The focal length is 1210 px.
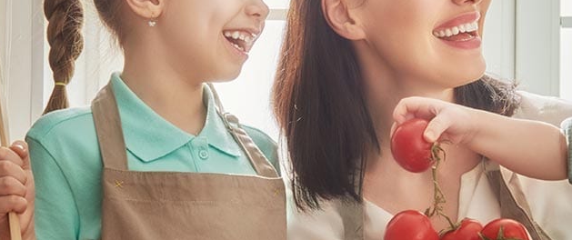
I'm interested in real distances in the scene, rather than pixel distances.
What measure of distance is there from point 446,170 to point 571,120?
0.23m

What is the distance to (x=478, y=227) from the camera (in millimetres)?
1451

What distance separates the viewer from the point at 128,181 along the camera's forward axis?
5.50ft

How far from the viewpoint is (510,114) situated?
188cm

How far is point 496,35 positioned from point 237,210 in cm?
94

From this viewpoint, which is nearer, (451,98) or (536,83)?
(451,98)

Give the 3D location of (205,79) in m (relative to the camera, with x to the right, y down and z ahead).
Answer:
(-0.12, -0.06, 1.80)

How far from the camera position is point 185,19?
5.78ft

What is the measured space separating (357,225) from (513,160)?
0.27 m

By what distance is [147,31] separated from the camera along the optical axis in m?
1.79

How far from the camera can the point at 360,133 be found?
6.09 feet

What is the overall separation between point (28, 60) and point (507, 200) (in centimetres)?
100

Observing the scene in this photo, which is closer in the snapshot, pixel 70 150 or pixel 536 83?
pixel 70 150

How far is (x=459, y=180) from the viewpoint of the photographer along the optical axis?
1.81 metres

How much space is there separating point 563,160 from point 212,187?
0.48 m

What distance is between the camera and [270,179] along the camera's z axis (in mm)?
1768

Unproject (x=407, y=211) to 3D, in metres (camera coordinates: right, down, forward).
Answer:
(0.15, 0.11, 1.48)

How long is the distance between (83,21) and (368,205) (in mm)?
535

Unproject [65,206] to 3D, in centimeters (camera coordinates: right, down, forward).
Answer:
(-31, 12, 171)

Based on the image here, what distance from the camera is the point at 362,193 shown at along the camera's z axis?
181cm

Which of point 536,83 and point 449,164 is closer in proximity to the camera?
point 449,164
